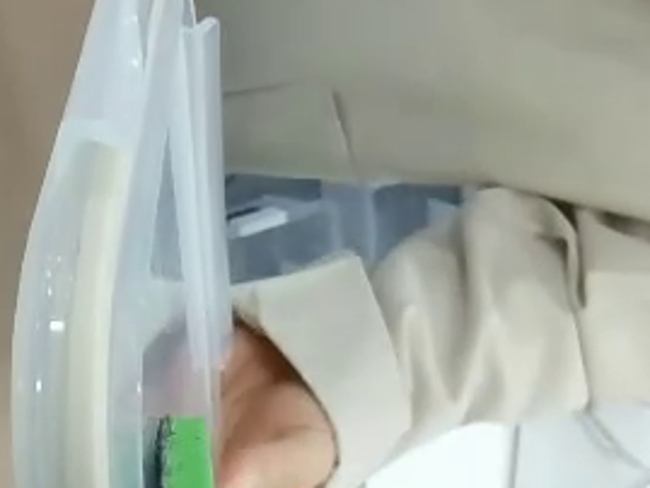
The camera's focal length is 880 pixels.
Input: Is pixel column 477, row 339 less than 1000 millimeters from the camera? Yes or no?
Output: Yes.
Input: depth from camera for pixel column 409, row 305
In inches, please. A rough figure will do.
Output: Approx. 17 inches.
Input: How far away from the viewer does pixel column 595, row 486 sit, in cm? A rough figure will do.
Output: Approx. 104 centimeters.
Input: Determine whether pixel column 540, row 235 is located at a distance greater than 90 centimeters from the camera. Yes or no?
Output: No.
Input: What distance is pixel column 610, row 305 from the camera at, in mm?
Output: Approx. 458 millimeters.
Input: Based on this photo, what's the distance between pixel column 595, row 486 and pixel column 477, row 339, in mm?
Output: Approx. 708 millimeters.
